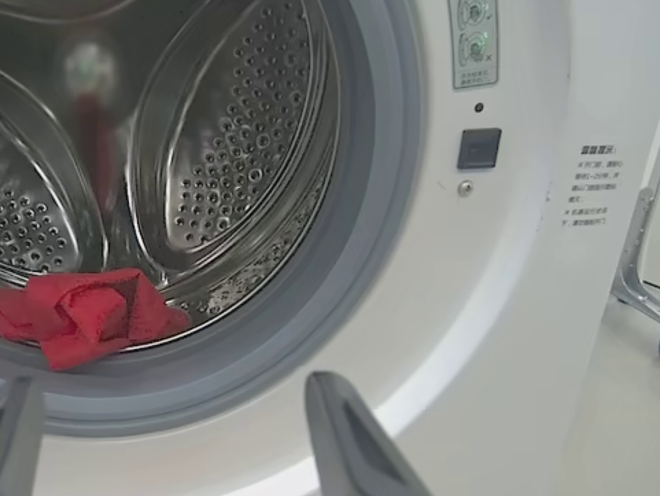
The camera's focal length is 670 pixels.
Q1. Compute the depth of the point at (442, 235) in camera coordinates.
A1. 39.6 centimeters

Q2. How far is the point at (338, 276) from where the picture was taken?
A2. 38.3 centimeters

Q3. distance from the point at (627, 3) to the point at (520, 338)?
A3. 18.2 centimeters

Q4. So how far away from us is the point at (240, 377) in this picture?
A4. 39.4 centimeters

